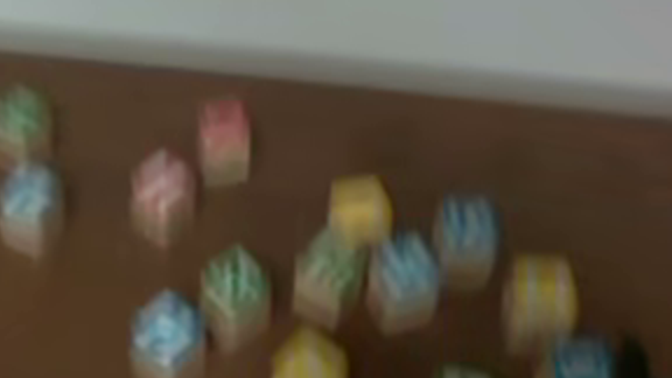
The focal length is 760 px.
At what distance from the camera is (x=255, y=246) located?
1.593ft

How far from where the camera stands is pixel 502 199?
533 mm

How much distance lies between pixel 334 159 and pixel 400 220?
6.8 cm

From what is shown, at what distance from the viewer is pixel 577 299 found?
1.579ft

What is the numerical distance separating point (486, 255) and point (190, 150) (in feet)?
0.710

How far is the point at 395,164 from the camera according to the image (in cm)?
54.6

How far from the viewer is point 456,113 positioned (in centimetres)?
58.8

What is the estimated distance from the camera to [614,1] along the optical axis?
1.803 ft

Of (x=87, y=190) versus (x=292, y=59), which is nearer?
(x=87, y=190)

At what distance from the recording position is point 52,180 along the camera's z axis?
0.468 metres

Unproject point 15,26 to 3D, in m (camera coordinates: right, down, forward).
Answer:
(-0.266, -0.135, 0.594)

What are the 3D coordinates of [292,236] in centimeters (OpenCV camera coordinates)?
(-3.0, 3.1, 49.5)

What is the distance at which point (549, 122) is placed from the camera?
23.20 inches

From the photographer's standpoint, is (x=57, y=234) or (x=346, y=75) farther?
(x=346, y=75)

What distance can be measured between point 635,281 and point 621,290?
0.012 metres

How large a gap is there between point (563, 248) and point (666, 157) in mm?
124

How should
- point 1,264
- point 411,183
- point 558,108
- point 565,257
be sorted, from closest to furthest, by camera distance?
1. point 1,264
2. point 565,257
3. point 411,183
4. point 558,108

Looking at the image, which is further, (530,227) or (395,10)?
(395,10)

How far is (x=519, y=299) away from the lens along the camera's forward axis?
1.460 feet

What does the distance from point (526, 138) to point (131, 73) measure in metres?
0.305

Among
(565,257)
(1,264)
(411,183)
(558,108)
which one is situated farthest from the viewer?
(558,108)

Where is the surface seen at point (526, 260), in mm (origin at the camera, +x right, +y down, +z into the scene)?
(116, 44, 498)

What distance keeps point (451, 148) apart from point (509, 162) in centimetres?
4.1
